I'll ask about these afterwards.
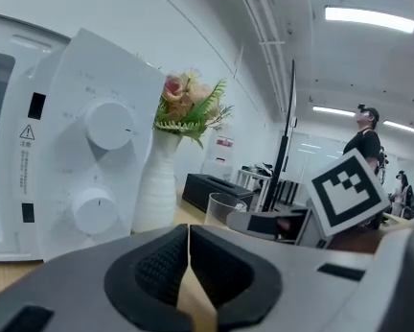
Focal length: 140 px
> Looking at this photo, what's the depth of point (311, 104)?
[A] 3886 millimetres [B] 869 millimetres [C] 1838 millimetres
[A] 3886 millimetres
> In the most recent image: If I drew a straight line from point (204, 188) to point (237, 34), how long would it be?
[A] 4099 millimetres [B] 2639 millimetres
[B] 2639 millimetres
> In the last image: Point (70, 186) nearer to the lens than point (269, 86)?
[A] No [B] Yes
[B] Yes
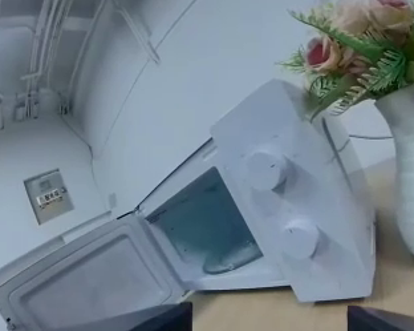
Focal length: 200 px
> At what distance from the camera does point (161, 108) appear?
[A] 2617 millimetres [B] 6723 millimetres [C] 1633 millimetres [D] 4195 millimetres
[C] 1633 millimetres
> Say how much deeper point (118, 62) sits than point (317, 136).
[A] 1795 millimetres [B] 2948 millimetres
[A] 1795 millimetres
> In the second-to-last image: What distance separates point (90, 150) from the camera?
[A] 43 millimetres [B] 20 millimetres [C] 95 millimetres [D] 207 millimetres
[C] 95 millimetres
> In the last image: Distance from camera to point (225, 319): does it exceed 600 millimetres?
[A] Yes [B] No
[B] No
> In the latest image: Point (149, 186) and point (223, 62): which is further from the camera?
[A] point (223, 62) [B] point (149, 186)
[B] point (149, 186)
